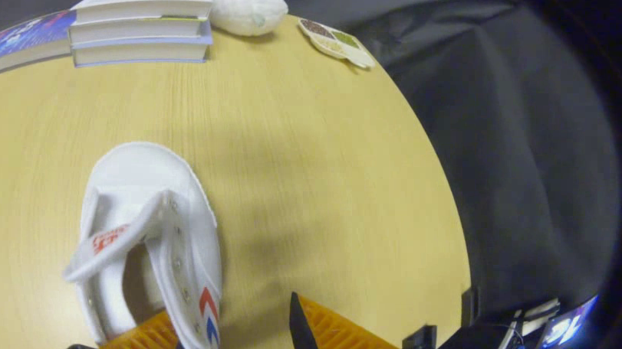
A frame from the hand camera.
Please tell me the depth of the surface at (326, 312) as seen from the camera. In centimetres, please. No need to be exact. I'd estimate 12 cm.
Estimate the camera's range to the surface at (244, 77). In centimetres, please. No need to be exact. Estimated at 28 cm.
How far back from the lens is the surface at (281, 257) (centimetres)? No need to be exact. Roughly 20 cm from the viewpoint.
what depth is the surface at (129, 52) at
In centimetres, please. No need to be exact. The camera is 20 cm from the surface at (129, 52).
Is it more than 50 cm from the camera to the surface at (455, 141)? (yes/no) yes
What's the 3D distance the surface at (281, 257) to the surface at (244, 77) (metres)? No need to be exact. I'd say 0.24 m.
